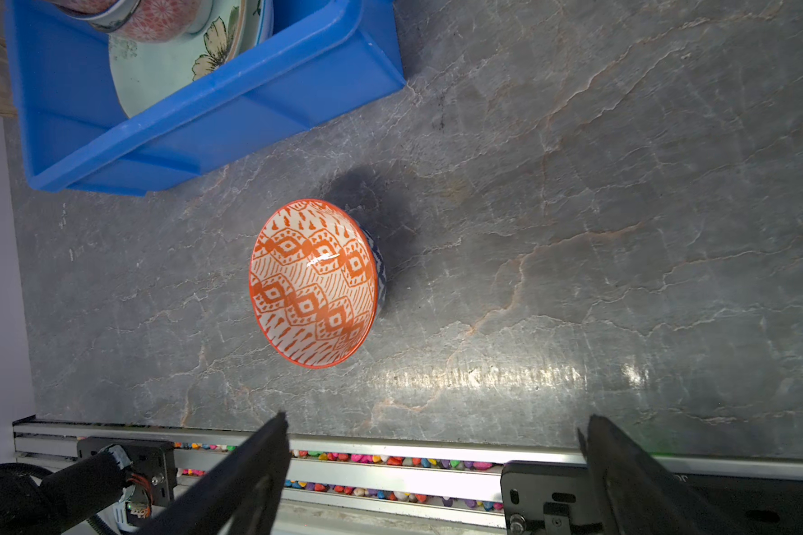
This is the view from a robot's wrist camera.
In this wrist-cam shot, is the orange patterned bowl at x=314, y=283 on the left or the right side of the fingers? left
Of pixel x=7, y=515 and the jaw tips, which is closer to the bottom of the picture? Pixel x=7, y=515
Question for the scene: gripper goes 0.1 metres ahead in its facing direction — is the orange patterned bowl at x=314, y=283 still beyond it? Yes
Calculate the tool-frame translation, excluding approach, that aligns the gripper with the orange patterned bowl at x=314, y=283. Left by 0.109 metres, then down by 0.053 metres
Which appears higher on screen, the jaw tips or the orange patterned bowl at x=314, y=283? The orange patterned bowl at x=314, y=283
